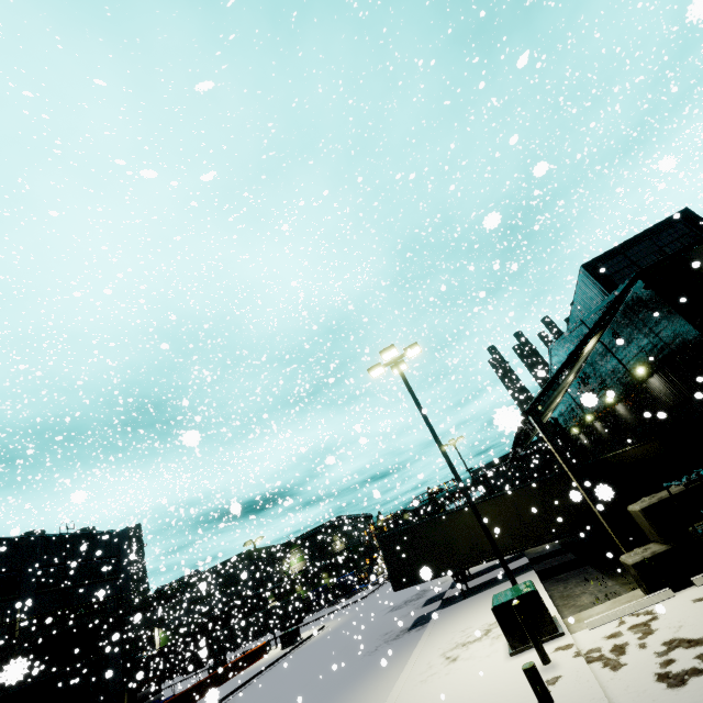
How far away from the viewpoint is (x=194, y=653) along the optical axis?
64.8m

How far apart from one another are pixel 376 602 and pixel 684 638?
119 ft

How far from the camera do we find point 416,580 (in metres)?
18.7

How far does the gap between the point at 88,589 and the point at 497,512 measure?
112 ft

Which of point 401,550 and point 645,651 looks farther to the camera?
point 401,550

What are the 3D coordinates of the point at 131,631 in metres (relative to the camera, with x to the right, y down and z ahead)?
(-19.38, 24.60, 30.94)

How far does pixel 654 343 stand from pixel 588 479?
774 centimetres

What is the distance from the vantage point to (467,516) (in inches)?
746

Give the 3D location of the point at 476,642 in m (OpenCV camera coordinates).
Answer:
(3.97, 9.24, 11.18)

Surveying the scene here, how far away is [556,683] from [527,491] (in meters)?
12.6

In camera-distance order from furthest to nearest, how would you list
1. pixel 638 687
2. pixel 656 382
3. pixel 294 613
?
pixel 294 613 → pixel 656 382 → pixel 638 687

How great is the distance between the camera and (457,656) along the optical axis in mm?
10734

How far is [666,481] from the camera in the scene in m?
16.6

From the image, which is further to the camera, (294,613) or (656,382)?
(294,613)

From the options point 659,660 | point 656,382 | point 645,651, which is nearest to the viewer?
point 659,660

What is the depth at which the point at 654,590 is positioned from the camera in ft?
29.3

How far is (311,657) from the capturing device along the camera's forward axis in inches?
915

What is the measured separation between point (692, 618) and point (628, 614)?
1.74 meters

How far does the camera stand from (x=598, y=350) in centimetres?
1841

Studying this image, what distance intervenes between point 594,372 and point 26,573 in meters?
42.0

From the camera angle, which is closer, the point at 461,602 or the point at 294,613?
the point at 461,602

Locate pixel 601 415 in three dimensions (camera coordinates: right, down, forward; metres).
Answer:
(15.93, 4.10, 22.41)

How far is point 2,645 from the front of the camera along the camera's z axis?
70.4 ft
